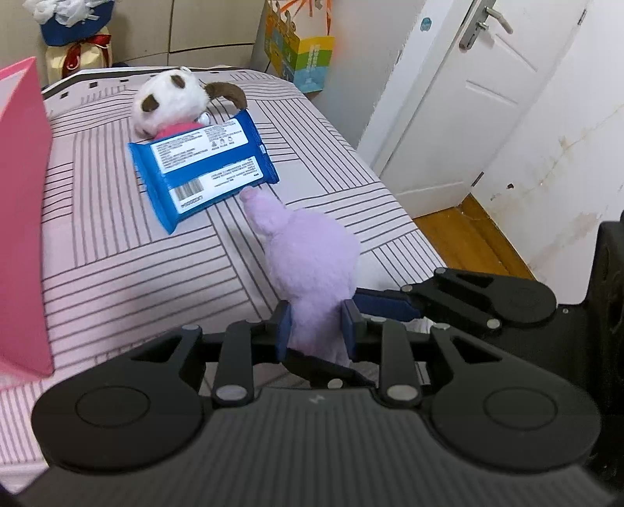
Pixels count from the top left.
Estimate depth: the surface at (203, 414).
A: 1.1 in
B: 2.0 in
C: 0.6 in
B: 2.0 in

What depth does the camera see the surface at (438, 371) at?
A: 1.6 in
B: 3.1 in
B: 3.1 in

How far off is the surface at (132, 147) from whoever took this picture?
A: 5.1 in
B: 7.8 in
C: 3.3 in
B: 7.8 in

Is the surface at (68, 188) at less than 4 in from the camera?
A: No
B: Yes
A: No

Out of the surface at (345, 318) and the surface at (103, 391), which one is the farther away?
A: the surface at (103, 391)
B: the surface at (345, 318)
B: the surface at (345, 318)

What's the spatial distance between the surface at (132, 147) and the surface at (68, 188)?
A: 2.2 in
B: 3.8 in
B: 3.8 in

